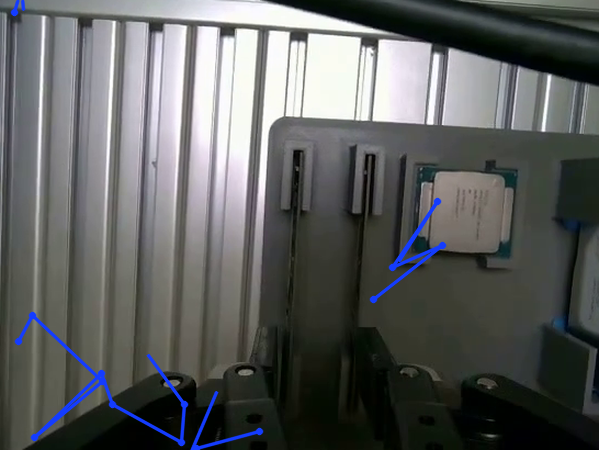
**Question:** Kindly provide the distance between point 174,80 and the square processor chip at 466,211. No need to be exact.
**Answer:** Roughly 7 in in a straight line.

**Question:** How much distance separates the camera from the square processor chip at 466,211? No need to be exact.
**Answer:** Around 9 in.

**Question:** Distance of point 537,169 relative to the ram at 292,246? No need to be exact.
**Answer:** 6 in or so.

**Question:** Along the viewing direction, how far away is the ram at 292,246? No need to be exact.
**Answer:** Depth: 9 in.

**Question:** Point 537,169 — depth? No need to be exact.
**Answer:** It's about 9 in away.

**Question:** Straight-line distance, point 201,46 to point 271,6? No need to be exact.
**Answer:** 2 in or so.

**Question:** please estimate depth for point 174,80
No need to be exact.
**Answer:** Its depth is about 9 in.

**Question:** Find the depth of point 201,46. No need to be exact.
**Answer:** The camera is 9 in from point 201,46.

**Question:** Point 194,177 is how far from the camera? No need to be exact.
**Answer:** About 10 in from the camera.

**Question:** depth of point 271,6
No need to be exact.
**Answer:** Its depth is about 9 in.

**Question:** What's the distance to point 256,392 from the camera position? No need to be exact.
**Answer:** It's about 4 in away.

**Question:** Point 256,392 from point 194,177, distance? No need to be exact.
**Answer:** Roughly 7 in in a straight line.

